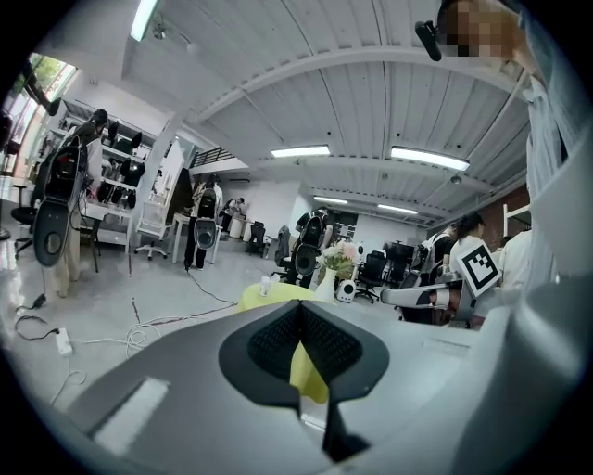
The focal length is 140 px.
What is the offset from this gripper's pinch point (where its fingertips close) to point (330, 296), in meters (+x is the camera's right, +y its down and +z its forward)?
(0.143, 0.240, 0.510)

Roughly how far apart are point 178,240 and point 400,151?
3.588m

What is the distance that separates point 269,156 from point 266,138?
0.773 metres

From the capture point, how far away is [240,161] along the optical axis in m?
4.109

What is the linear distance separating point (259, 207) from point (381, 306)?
15.060 ft

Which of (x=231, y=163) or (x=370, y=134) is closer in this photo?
(x=370, y=134)

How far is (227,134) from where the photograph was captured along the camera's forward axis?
2.656 m

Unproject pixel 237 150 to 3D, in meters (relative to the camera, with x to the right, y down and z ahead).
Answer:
(-1.572, -2.168, 3.163)

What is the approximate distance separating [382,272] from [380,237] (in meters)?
2.079

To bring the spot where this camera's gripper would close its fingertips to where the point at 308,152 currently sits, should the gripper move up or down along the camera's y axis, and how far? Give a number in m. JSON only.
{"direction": "up", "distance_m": 1.480}

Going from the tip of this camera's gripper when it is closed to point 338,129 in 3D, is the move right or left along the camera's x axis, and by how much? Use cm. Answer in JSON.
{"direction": "right", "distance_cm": 66.0}

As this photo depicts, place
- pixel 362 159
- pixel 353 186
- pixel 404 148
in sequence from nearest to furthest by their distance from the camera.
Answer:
pixel 404 148 → pixel 362 159 → pixel 353 186

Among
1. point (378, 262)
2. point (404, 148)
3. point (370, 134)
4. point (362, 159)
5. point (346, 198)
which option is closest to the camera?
point (404, 148)

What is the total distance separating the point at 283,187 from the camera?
15.092ft

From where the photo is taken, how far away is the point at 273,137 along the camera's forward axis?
2595mm

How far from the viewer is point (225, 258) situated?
306.8 centimetres

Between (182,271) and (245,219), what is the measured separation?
3.447 meters

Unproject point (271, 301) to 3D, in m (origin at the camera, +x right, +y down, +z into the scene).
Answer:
(-0.118, 0.294, 0.567)

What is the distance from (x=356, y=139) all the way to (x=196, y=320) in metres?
3.263

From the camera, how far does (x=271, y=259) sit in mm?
4151

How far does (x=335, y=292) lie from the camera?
2.525 metres

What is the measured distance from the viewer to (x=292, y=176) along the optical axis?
4.400 meters

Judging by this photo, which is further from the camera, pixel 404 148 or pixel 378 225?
pixel 378 225

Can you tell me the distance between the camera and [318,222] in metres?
1.964

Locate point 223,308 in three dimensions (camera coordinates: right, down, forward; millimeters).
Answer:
(-799, 797, 1299)

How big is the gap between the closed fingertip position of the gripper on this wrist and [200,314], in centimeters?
151.7

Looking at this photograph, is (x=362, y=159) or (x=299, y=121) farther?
(x=362, y=159)
